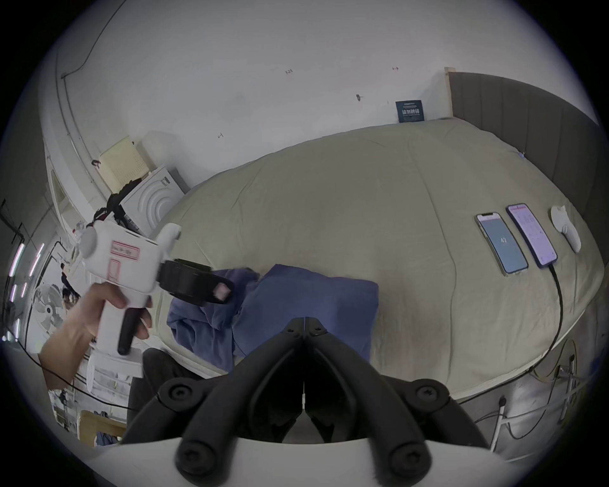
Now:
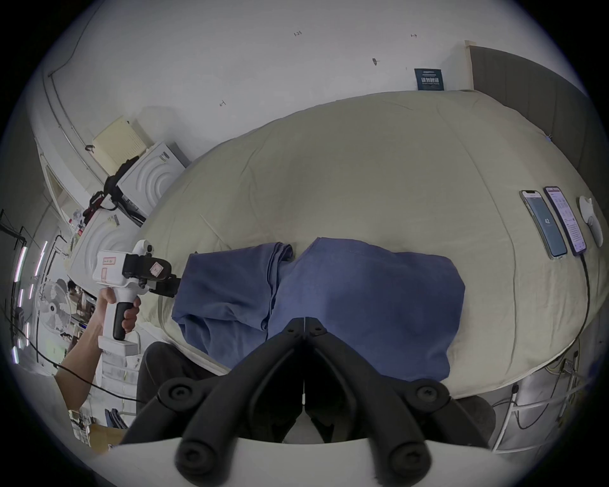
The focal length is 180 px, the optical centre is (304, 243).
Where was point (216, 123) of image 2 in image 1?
[214, 154]
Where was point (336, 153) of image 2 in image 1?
[309, 192]
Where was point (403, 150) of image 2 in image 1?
[365, 188]
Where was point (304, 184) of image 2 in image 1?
[279, 220]
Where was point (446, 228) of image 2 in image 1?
[387, 256]
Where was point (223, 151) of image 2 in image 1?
[219, 182]
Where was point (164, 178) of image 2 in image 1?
[164, 201]
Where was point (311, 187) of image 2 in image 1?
[284, 224]
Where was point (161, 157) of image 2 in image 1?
[163, 181]
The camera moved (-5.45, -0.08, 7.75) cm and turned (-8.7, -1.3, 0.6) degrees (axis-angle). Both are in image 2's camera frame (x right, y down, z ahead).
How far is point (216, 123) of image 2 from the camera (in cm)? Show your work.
Same point in image 1: (214, 154)
Lens distortion: too large to triangulate
Depth by eye ~ 103.4 cm
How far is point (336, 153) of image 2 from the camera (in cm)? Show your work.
Same point in image 1: (309, 192)
Lens distortion: too large to triangulate
Depth by eye ~ 40.0 cm
